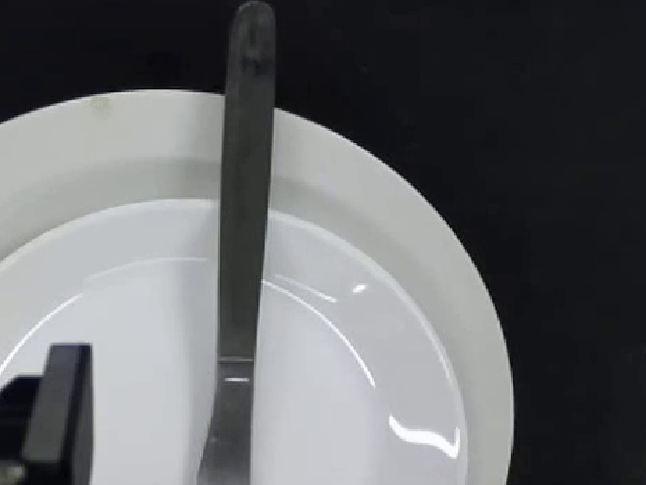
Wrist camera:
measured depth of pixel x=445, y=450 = 13.5 inches
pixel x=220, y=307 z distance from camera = 12.3 inches
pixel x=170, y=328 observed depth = 12.9 inches
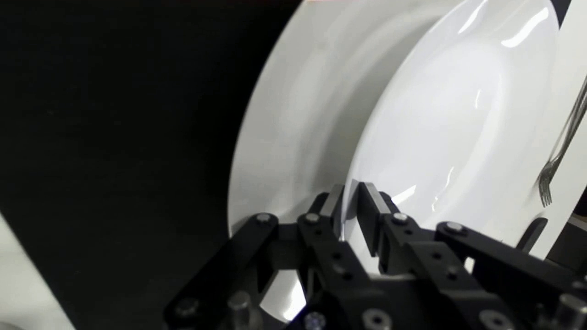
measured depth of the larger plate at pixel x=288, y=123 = 5.8 inches
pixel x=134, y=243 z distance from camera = 5.8 inches
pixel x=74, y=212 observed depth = 5.0 inches
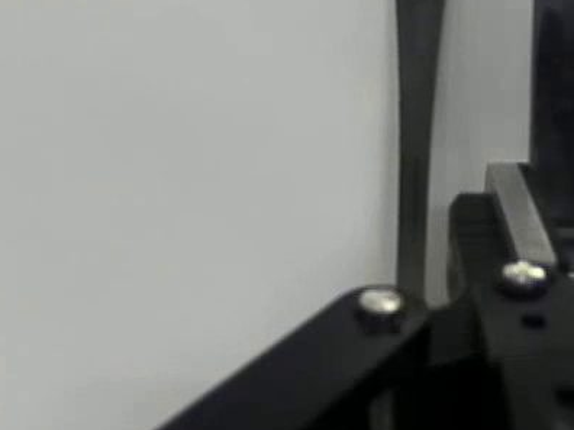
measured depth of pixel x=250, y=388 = 4.3 inches
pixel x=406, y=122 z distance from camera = 7.9 inches
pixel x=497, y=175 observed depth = 6.5 inches
